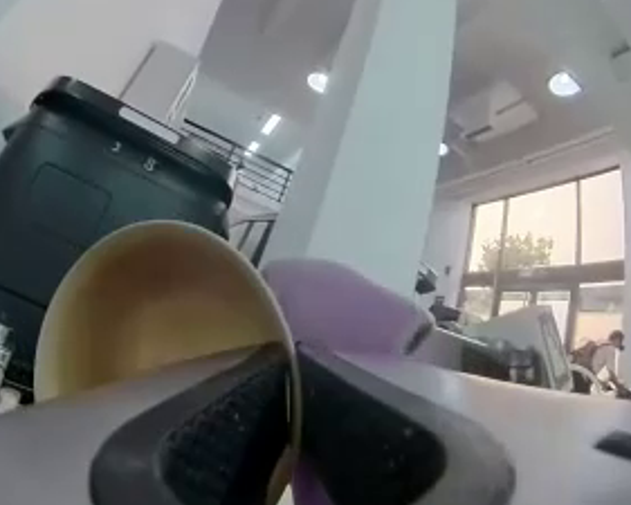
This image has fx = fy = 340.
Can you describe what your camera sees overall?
I'm looking across a pale tabletop in a bright indoor space with white walls, ceiling lights and large windows. Close to me are a tan cup or bowl, a purple object and my dark gripper fingers. A big dark bin-like container stands on the left, and a person is visible in the background on the right.
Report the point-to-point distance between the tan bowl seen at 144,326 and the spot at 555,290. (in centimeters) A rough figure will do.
Roughly 609 cm.
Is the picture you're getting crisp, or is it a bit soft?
It's a bit soft, with fine details looking blurry.
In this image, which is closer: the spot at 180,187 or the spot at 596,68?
The spot at 180,187.
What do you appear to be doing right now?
I appear to be gripping the rim of a tan cup or bowl, perhaps to pick it up or put it down.
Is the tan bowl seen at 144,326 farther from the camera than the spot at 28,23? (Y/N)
N.
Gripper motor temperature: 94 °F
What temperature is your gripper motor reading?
My gripper motor is reading 94 °F.
